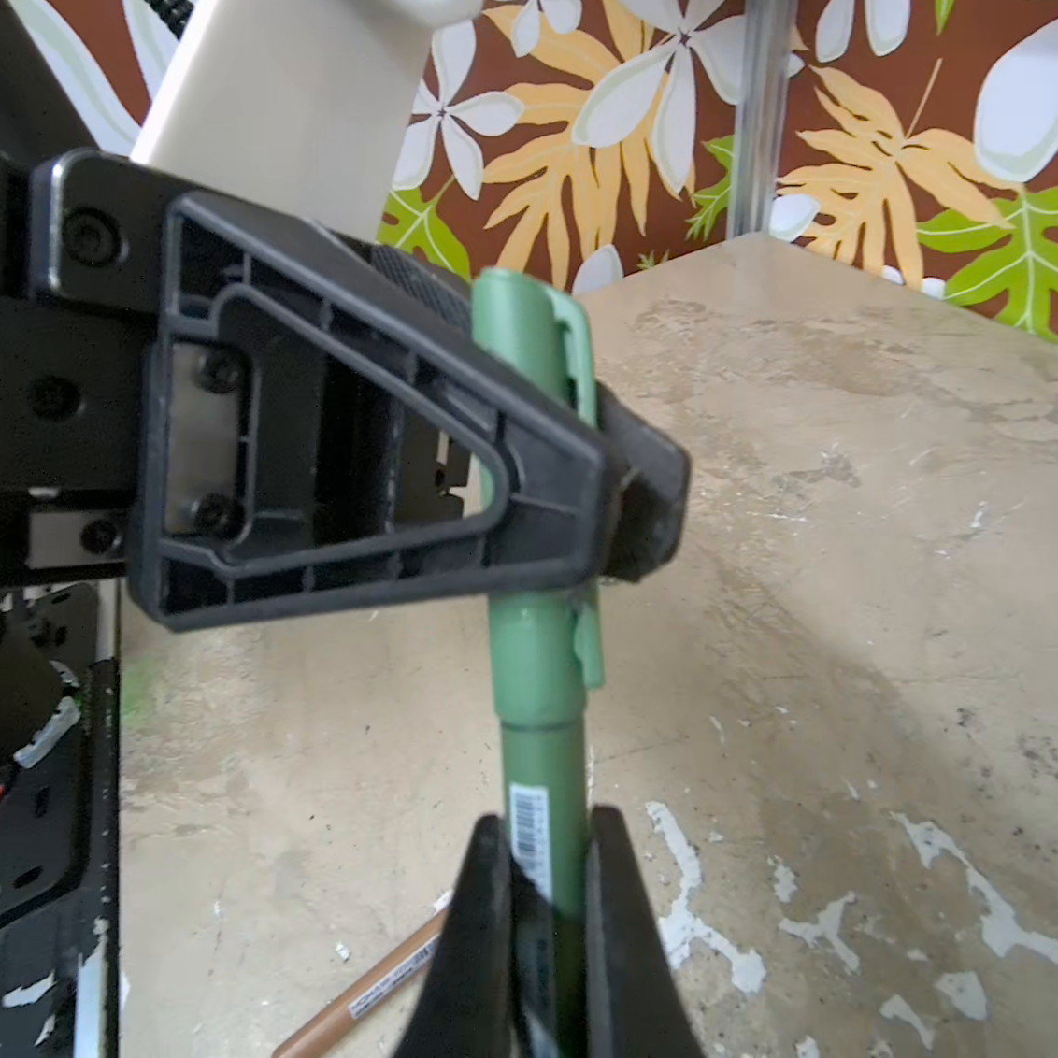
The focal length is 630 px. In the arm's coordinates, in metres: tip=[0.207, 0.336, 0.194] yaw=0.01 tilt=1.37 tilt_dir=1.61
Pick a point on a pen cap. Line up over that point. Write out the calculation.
Pen cap: at (529, 644)
Spot straight below the gripper: (527, 854)
Error right in the image ≈ 0.004 m
Error up in the image ≈ 0.010 m
Image right, in the arm's axes = (cos(yaw), sin(yaw)) = (cos(0.01), sin(0.01)) = (1.000, 0.010)
Image up, in the arm's axes = (-sin(yaw), cos(yaw)) = (-0.010, 1.000)
Move = error right × image right + error up × image up = 0.004 × (1.000, 0.010) + 0.010 × (-0.010, 1.000) = (0.004, 0.010) m
Goal = tip + move = (0.207, 0.336) + (0.004, 0.010) = (0.211, 0.346) m
Distance to move = √(0.004² + 0.010²) = 0.011 m
Already lined up (within 0.02 m)? 0.011 < 0.02, so yes
